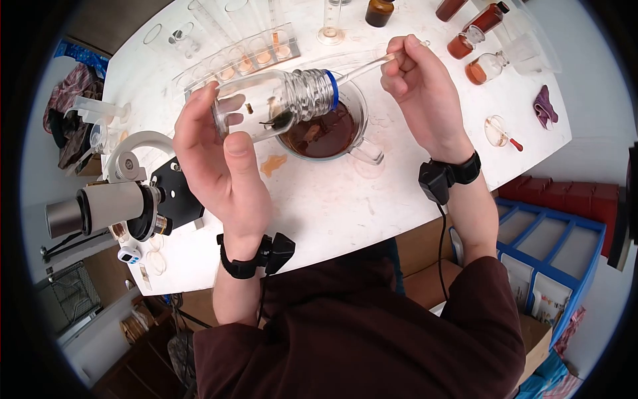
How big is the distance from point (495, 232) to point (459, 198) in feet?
0.399

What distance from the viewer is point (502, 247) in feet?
2.272

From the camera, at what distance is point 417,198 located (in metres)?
0.329

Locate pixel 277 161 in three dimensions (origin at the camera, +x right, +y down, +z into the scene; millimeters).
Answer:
(-85, -50, 307)

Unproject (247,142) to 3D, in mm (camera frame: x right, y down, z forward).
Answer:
(-57, -34, 127)

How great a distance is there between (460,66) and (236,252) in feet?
1.676

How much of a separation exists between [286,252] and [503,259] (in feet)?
3.111

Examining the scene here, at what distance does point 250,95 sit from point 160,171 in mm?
192

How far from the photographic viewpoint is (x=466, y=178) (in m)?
0.223

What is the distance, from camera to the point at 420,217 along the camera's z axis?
33.5 centimetres

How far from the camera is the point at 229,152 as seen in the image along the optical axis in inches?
4.87

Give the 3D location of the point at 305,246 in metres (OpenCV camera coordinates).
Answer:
(-0.044, 0.086, 0.327)

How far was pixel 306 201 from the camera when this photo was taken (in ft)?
1.043

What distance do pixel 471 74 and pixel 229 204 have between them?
1.535 ft

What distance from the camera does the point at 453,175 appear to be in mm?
234

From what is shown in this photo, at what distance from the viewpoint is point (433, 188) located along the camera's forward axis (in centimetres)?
22.7

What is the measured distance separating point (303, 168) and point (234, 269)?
17.8 cm

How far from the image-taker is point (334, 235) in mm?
326
